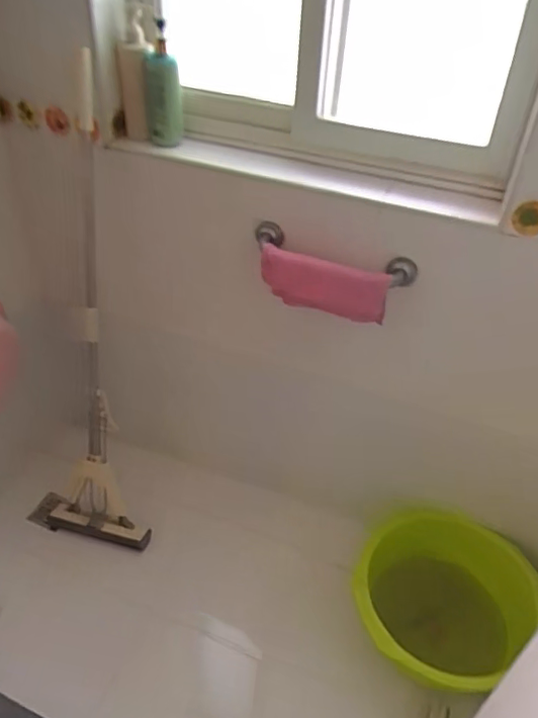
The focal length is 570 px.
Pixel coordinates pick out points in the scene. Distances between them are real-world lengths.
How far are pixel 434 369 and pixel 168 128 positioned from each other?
2.666 feet

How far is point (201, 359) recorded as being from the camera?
5.489 ft

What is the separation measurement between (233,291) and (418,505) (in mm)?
763

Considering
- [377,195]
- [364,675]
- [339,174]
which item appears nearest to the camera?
[377,195]

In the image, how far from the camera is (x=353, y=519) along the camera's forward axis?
1.661 m

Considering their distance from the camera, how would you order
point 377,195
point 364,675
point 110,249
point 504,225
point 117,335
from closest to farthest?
point 504,225
point 377,195
point 364,675
point 110,249
point 117,335

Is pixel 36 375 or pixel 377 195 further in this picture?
pixel 36 375

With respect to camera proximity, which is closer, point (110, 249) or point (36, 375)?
point (110, 249)

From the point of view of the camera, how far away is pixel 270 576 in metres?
1.637

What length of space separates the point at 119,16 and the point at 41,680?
60.61 inches

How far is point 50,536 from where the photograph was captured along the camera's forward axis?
169.0 centimetres

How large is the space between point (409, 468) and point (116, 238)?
0.993 m

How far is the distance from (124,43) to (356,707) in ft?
5.220

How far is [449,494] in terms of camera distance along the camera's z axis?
1.485 metres

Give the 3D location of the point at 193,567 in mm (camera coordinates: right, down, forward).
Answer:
(-221, 612, 1666)

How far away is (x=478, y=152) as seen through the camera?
105.4 cm

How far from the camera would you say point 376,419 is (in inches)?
59.40

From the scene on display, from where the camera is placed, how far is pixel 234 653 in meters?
1.497

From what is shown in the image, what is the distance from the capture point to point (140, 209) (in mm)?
1411

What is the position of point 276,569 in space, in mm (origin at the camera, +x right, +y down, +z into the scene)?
(22, 609, 1643)

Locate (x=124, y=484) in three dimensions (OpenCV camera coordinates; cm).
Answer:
(-45.4, 39.7, 179.1)

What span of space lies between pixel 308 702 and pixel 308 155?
1283mm
